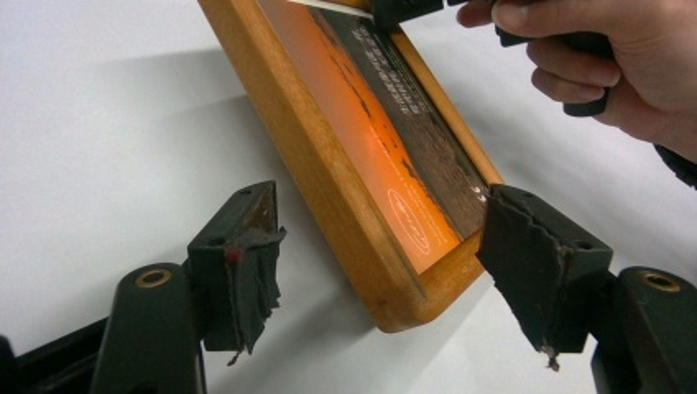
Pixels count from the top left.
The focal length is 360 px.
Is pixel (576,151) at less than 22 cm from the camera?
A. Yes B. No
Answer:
B.
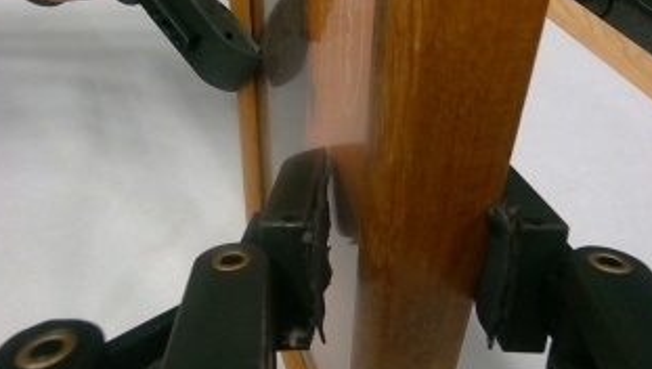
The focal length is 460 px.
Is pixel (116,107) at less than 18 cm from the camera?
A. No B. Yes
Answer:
A.
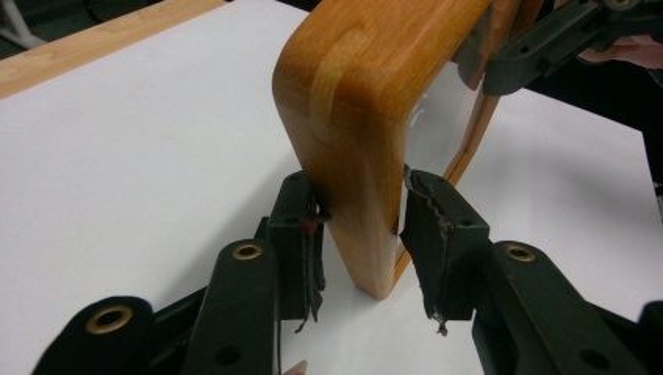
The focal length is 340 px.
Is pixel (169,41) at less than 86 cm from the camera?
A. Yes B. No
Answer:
A.
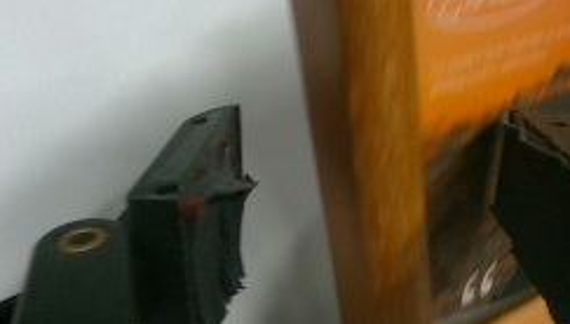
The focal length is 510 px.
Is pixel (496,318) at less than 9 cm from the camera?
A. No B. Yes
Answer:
A.
